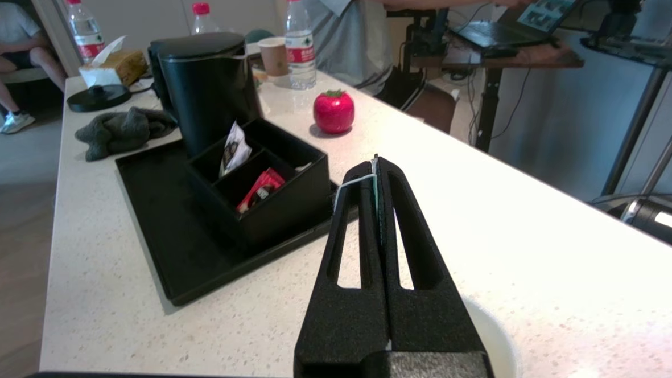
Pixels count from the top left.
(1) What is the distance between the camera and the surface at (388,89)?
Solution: The surface at (388,89) sits about 141 cm away.
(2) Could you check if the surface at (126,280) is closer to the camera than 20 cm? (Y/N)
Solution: N
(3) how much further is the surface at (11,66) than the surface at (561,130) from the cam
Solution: Depth difference is 144 cm.
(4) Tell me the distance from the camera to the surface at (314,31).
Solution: 124 cm, roughly.
